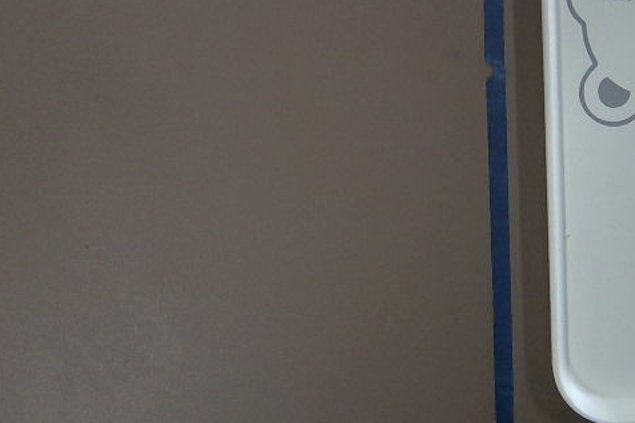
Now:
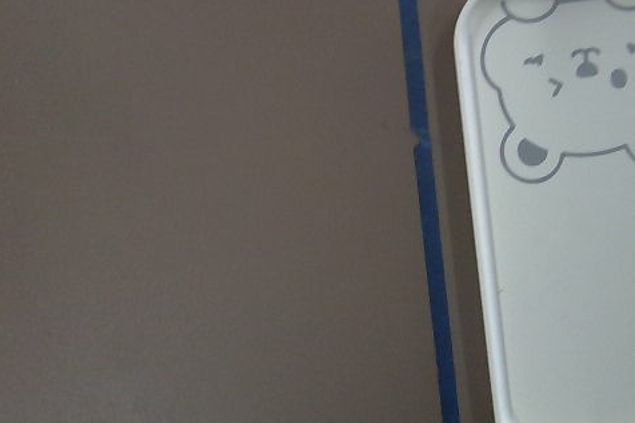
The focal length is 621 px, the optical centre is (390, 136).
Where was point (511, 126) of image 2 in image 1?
[594, 63]
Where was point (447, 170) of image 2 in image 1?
[521, 105]
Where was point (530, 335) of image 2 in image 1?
[594, 285]
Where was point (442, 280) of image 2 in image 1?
[506, 222]
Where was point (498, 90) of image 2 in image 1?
[582, 24]
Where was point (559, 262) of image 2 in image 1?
[631, 211]
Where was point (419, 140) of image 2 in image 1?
[493, 72]
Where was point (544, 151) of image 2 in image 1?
[627, 93]
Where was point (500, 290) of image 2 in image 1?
[567, 235]
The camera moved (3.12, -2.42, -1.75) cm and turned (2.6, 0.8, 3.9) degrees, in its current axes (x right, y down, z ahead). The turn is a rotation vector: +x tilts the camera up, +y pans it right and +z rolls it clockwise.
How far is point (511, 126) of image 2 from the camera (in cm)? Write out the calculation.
Same point in image 1: (594, 63)
Lens distortion: small
Corrected for the turn = (594, 63) rotated by (-2.6, -0.8, -3.9) degrees = (579, 78)
Parallax in x = 579 - 511 = 68 px
Pixels from centre = 579 - 390 = 189 px
Depth = (focal length * move right - pixels from centre * move ahead) / parallax = (621 * 3.12 - 189 * (-1.75)) / 68 = (1937.52 - (-330.75)) / 68 = 2268.27 / 68 = 33.4 cm
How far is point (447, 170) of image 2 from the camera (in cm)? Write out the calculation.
Same point in image 1: (521, 105)
Lens distortion: small
Corrected for the turn = (521, 105) rotated by (-2.6, -0.8, -3.9) degrees = (510, 125)
Parallax in x = 510 - 447 = 63 px
Pixels from centre = 510 - 390 = 120 px
Depth = (focal length * move right - pixels from centre * move ahead) / parallax = (621 * 3.12 - 120 * (-1.75)) / 63 = (1937.52 - (-210)) / 63 = 2147.52 / 63 = 34.1 cm
